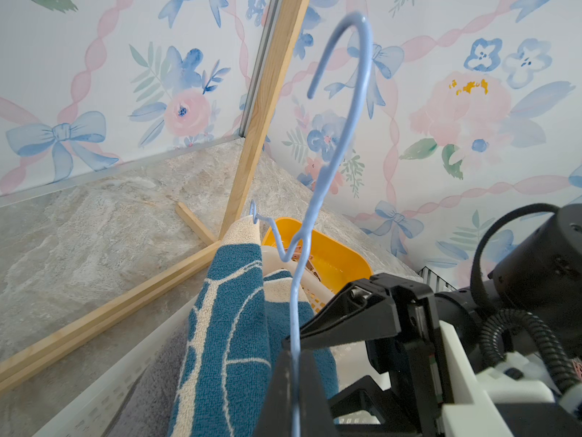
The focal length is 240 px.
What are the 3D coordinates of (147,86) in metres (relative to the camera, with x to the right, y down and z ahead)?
(-0.300, -0.259, 0.523)

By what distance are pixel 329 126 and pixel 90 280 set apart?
65.4cm

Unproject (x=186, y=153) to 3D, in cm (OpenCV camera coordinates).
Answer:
(-28.3, -16.4, 67.0)

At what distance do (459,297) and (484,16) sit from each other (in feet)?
1.92

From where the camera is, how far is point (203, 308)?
0.21 m

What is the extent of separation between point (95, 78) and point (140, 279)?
34.1cm

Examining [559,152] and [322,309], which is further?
[559,152]

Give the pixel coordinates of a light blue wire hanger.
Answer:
(345, 138)

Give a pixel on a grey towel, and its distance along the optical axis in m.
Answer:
(155, 378), 0.206 m

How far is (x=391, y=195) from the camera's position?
28.36 inches

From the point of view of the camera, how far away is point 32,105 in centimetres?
39.2

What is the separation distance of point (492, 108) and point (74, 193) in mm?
861

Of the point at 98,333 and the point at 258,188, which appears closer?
the point at 98,333

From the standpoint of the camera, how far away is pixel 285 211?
0.67m

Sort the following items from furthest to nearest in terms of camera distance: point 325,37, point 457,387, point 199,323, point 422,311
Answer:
point 325,37
point 199,323
point 422,311
point 457,387

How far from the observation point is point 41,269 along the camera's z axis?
35.7 centimetres

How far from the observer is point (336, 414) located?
176mm

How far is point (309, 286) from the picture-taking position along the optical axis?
1.306 feet

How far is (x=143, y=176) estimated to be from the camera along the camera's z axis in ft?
1.81
